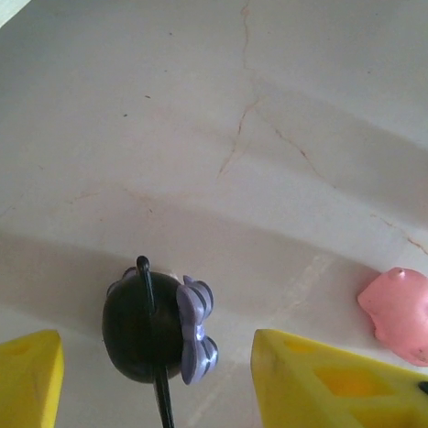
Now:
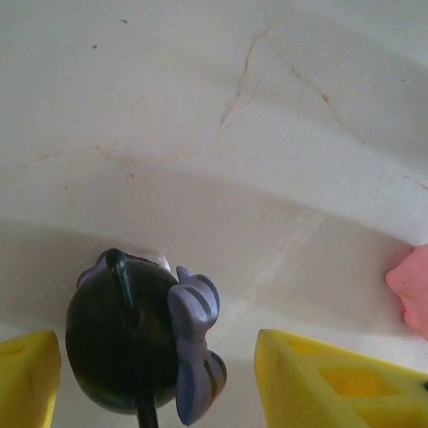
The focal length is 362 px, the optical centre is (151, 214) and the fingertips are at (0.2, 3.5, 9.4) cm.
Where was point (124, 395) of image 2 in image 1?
[144, 364]
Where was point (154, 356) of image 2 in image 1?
[166, 336]
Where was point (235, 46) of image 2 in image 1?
[231, 114]
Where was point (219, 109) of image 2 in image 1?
[219, 161]
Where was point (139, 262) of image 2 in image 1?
[156, 273]
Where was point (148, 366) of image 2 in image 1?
[162, 342]
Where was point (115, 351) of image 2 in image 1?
[139, 332]
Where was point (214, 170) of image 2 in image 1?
[215, 207]
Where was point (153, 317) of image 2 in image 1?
[165, 308]
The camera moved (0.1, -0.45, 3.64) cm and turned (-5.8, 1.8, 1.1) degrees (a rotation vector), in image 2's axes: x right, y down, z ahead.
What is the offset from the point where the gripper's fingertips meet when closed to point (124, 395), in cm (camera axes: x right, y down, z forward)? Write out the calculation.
Match in image 1: (144, 364)
Lens distortion: small
With the camera's turn undone = (144, 364) rotated by (5.8, -1.8, -1.1) degrees = (135, 323)
Parallax in y = 323 - 395 = -72 px
Pixels from centre = 323 - 214 = 109 px
Depth = (focal length * move down - pixels from centre * move ahead) / parallax = (362 * (-0.45) - 109 * 3.64) / (-72) = (-162.9 - 396.76) / (-72) = -559.66 / (-72) = 7.8 cm
Right of the camera = (x - centre x) * depth / focal length = (124 - 151) * 7.8 / 362 = -0.6 cm
Down from the camera = (y - centre y) * depth / focal length = (395 - 214) * 7.8 / 362 = 3.9 cm
From the fingertips = (right, down, depth) - fingertips = (-0.6, 3.9, 7.8) - (0.2, 3.5, 9.4) = (-0.8, 0.4, -1.6) cm
Would closing now pinch that exact spot? yes
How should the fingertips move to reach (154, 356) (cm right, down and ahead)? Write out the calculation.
Match in image 1: (166, 336)
Lens distortion: small
With the camera's turn undone = (166, 336) rotated by (5.8, -1.8, -1.1) degrees = (156, 296)
Parallax in y = 296 - 356 = -60 px
Pixels from centre = 296 - 214 = 82 px
Depth = (focal length * move down - pixels from centre * move ahead) / parallax = (362 * (-0.45) - 82 * 3.64) / (-60) = (-162.9 - 298.48) / (-60) = -461.38 / (-60) = 7.7 cm
Right of the camera = (x - centre x) * depth / focal length = (154 - 151) * 7.7 / 362 = 0.1 cm
Down from the camera = (y - centre y) * depth / focal length = (356 - 214) * 7.7 / 362 = 3.0 cm
From the fingertips = (right, down, depth) - fingertips = (0.1, 3.0, 7.7) - (0.2, 3.5, 9.4) = (-0.1, -0.5, -1.7) cm
Would closing now pinch that exact spot? maybe
